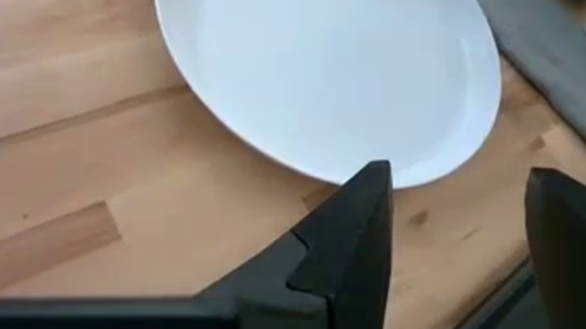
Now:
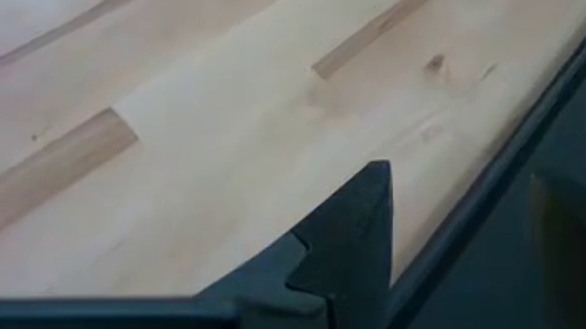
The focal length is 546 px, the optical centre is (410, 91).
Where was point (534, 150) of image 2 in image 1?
[497, 325]
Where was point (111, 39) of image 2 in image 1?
[126, 135]
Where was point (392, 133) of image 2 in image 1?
hidden
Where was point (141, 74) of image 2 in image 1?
[143, 174]
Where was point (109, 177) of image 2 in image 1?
[83, 271]
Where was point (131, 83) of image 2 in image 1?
[131, 181]
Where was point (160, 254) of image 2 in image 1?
out of view
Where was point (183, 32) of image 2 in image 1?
[193, 142]
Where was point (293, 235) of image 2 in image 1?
on the gripper
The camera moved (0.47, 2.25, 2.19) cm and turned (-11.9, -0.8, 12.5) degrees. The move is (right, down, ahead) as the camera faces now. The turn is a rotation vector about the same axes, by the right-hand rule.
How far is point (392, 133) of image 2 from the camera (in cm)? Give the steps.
Match in image 1: hidden, so can't triangulate
Depth ~ 32.4 cm
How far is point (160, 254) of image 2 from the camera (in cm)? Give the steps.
Match in image 1: out of view, so can't triangulate
Depth ~ 25.1 cm
